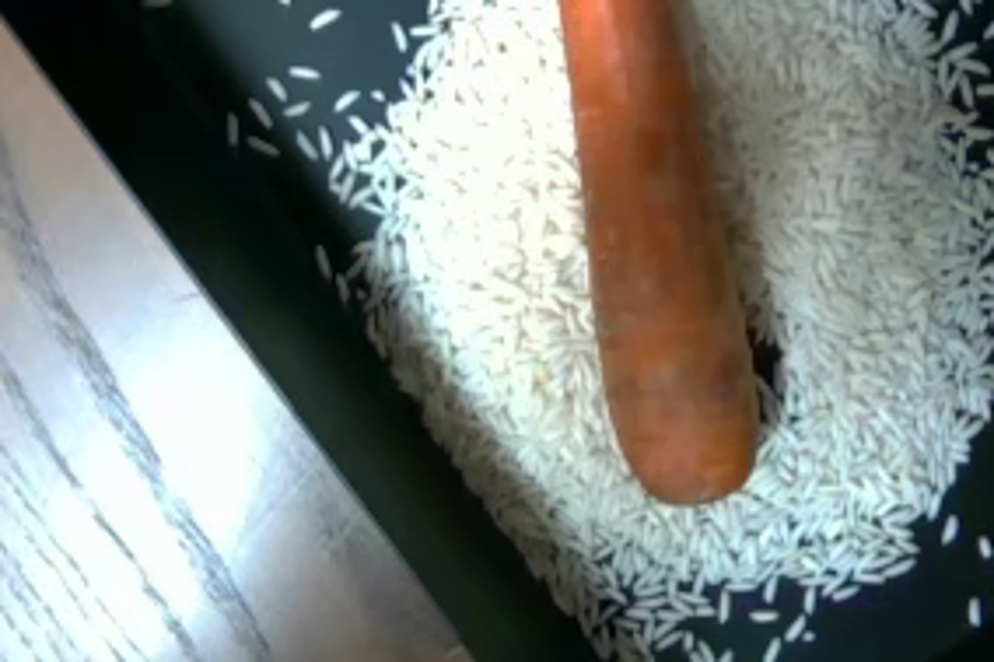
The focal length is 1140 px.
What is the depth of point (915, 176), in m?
0.223
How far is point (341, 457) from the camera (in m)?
0.214
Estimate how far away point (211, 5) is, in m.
0.229
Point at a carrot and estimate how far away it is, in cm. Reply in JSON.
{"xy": [666, 306], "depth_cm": 20.6}
